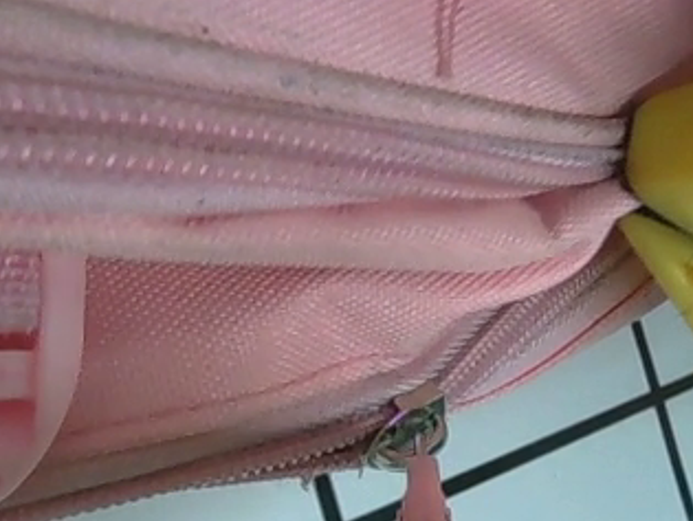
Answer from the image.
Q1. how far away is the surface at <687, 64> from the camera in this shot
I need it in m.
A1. 0.112

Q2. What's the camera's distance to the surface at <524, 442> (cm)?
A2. 20.0

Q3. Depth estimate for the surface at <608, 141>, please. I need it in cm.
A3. 10.9

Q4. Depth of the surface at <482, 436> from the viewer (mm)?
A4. 195

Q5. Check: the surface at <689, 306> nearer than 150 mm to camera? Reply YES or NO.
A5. YES

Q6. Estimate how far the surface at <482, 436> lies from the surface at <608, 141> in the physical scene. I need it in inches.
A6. 4.0

